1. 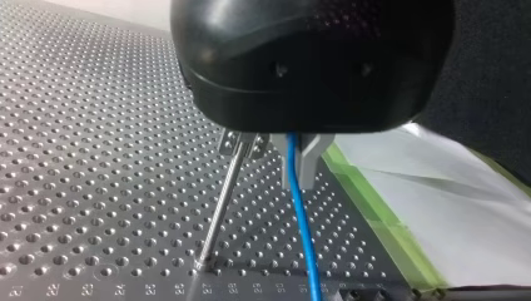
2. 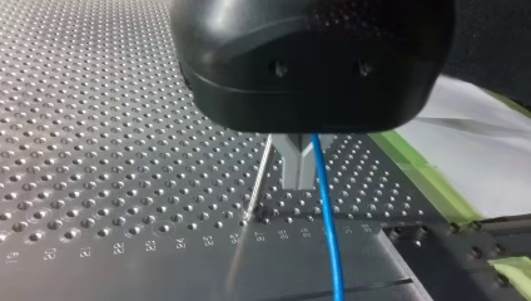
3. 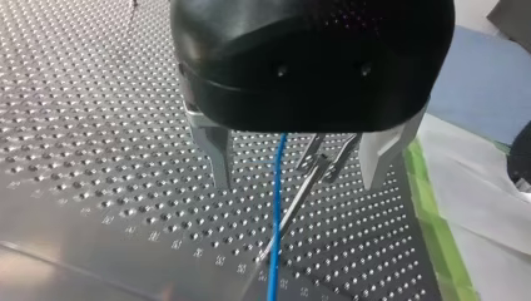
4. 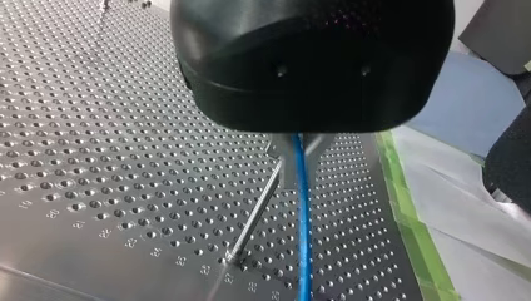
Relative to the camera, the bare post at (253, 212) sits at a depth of 296 millimeters.
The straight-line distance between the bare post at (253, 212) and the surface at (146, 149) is 160 millimeters.
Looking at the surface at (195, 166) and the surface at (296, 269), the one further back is the surface at (195, 166).
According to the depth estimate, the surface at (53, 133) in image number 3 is 375 millimeters from the camera.
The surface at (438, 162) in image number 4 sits 789 millimeters from the camera.
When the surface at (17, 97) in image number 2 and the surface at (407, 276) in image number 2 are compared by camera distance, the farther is the surface at (17, 97) in image number 2.
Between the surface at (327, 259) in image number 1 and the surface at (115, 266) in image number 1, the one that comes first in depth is the surface at (115, 266) in image number 1.
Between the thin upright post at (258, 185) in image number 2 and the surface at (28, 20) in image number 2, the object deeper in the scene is the surface at (28, 20) in image number 2.
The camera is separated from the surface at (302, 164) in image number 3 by 291 millimeters.
